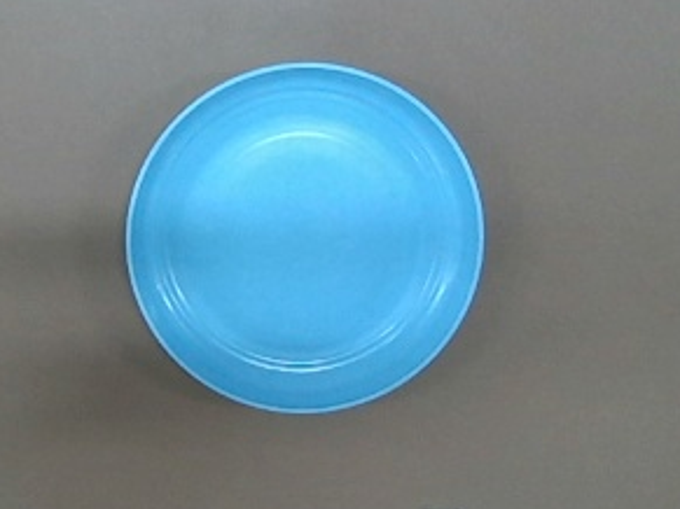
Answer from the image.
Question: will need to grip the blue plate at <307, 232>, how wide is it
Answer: About 7.8 in.

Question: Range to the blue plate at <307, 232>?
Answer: About 20.4 in.

